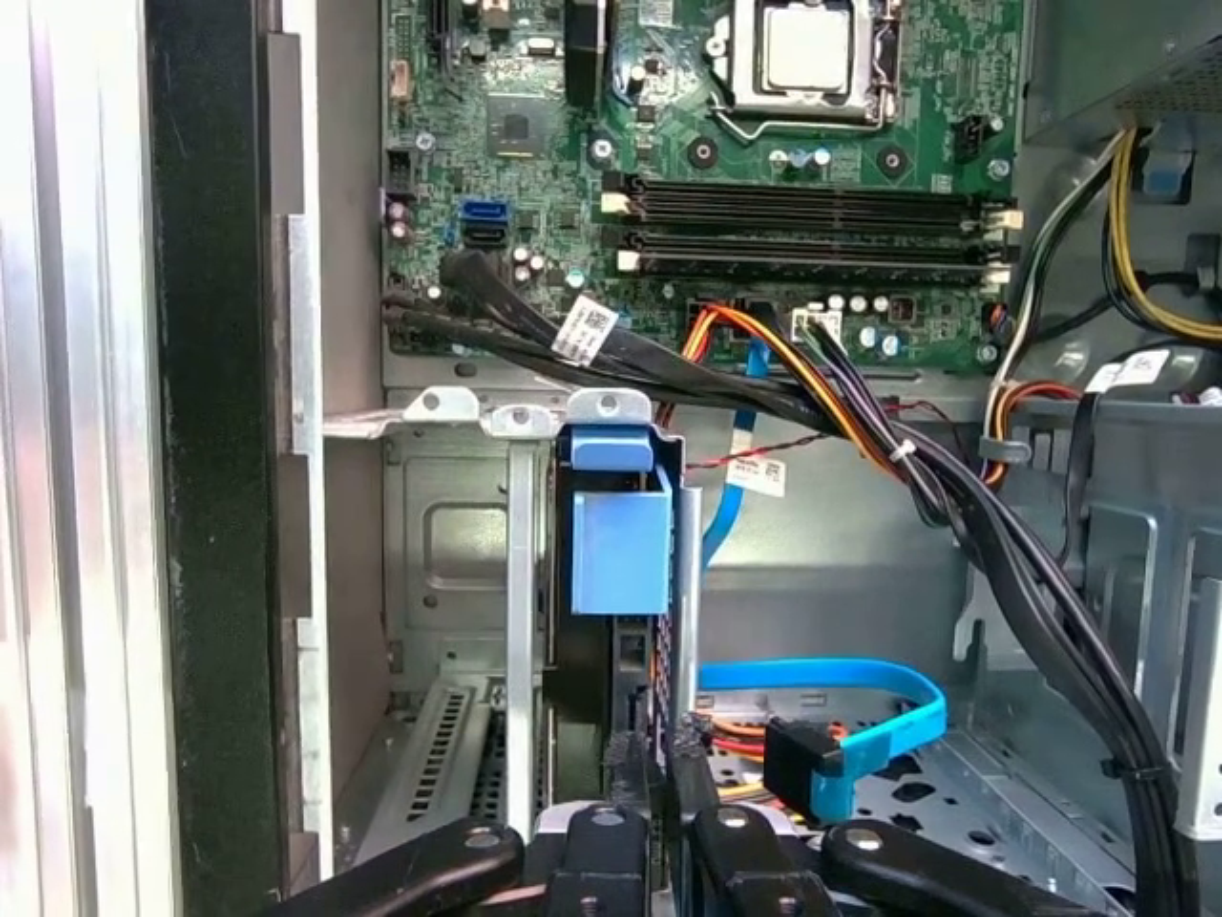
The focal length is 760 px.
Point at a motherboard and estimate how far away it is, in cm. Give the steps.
Pixel: (799, 163)
Endpoints: (384, 186), (1009, 186)
Span in pixels = 1009 - 384 = 625 px
True span ≈ 24.0 cm
Distance = focal length · true span / span in pixels = 760 · 24.0 / 625 = 29.2 cm
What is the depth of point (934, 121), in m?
0.292
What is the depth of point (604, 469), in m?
0.154
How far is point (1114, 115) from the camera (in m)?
0.273
